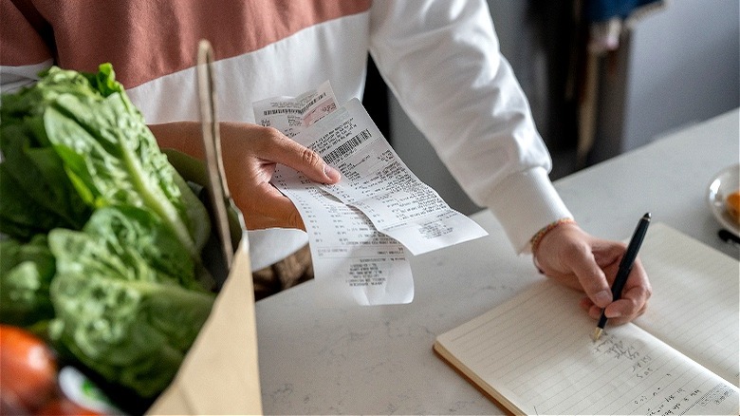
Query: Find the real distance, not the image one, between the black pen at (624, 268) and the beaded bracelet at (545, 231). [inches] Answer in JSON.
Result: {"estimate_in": 4.1}
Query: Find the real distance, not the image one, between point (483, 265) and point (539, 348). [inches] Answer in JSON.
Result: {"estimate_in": 6.4}
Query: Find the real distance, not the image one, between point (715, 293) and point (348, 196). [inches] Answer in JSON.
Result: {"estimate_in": 17.1}
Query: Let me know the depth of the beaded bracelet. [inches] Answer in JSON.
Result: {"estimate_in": 46.9}
